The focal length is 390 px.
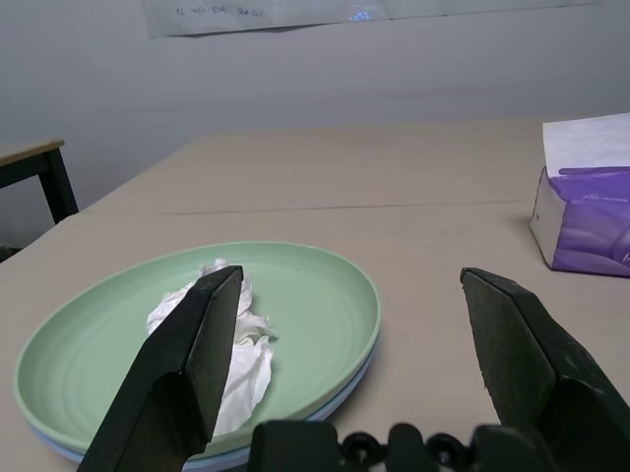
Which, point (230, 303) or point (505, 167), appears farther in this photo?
point (505, 167)

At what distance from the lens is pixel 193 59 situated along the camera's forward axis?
4.117ft

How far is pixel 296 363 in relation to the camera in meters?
0.197

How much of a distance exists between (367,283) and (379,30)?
3.925 feet

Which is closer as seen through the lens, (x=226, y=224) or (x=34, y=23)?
(x=226, y=224)

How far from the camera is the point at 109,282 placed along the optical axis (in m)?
0.257

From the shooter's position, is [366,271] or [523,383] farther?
[366,271]

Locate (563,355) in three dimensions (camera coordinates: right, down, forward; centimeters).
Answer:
(4.7, 2.3, 7.3)

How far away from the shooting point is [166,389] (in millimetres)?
73

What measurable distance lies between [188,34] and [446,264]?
124.2 centimetres

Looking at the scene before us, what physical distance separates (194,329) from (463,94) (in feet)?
4.579

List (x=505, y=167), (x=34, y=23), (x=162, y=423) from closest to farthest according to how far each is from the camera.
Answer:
(x=162, y=423), (x=505, y=167), (x=34, y=23)

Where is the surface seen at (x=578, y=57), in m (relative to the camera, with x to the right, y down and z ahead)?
(0.837, -0.577, 1.226)

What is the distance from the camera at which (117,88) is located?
51.28 inches

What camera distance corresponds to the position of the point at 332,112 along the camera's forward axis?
1.317 metres

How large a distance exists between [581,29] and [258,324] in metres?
1.475

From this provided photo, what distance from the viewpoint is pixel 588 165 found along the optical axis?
0.296 m

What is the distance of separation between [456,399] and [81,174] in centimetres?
161.7

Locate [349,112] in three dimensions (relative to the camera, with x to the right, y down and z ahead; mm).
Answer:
(113, -426, 1315)

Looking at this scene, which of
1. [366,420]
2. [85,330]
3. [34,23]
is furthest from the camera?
[34,23]

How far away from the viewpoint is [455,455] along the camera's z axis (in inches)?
2.10

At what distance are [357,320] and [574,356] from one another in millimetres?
148

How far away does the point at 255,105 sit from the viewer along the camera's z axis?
1.315 meters
